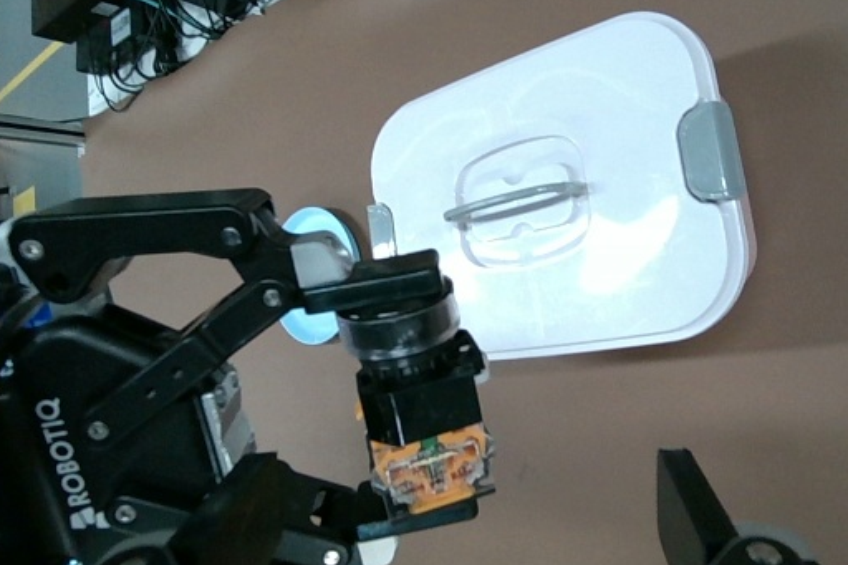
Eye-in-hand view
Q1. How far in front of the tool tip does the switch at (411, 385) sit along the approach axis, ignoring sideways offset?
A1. 0.025 m

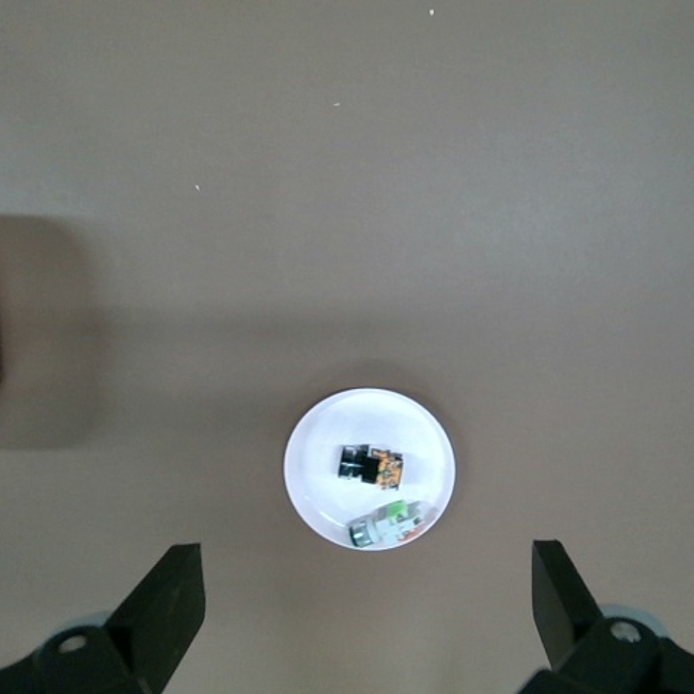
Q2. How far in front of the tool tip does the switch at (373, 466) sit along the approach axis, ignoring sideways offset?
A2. 0.426 m

